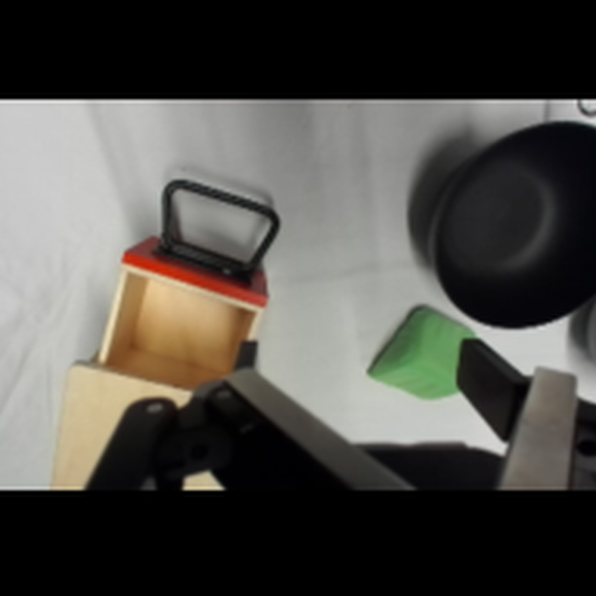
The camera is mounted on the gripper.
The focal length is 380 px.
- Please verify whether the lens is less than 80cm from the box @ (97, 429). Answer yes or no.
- Yes
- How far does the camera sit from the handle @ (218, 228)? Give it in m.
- 0.367m
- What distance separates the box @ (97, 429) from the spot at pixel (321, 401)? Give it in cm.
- 24.2cm
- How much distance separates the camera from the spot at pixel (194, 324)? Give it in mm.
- 395mm
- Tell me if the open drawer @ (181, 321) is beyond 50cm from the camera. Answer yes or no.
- No
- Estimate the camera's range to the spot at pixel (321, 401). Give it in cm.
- 45.3cm
